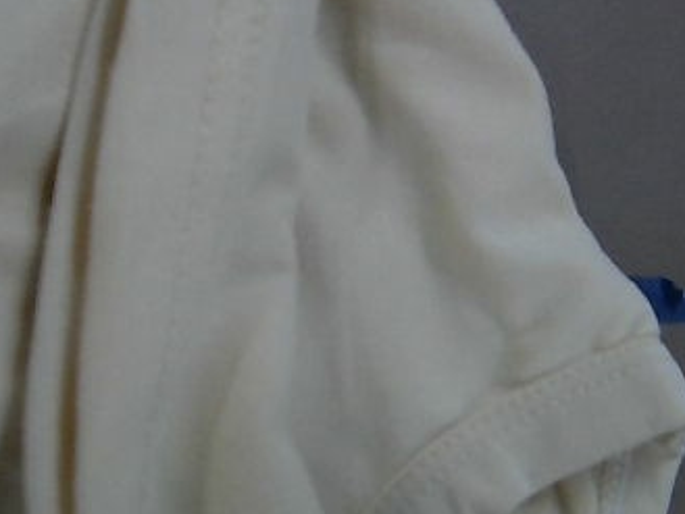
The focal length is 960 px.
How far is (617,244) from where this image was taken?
0.671ft

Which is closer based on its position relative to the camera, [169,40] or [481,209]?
[169,40]

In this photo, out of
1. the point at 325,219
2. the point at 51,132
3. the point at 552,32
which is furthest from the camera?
the point at 552,32

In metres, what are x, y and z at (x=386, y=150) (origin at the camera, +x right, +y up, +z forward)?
(0.008, 0.020, 0.177)

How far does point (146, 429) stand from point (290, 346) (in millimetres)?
28

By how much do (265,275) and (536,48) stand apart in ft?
0.276

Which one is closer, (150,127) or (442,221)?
(150,127)

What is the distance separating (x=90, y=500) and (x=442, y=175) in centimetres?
8.5

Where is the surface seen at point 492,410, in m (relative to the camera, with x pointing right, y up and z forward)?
(0.027, -0.028, 0.173)

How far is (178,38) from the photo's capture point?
0.158 metres

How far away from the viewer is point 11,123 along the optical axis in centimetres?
14.4

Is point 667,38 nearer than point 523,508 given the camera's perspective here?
No

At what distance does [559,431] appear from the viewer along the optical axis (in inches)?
6.94

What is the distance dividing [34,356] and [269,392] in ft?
0.125

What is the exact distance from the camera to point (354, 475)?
0.535 ft

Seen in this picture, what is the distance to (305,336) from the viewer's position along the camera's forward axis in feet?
0.538

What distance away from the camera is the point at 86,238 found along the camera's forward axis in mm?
147

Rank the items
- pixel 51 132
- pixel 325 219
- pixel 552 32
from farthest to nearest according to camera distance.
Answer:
pixel 552 32 > pixel 325 219 > pixel 51 132

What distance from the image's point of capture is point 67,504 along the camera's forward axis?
13.9 cm

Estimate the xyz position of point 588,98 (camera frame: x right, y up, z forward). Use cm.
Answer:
(5.3, 3.4, 20.8)

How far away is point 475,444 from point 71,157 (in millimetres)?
85

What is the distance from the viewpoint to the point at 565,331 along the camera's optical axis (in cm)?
18.1
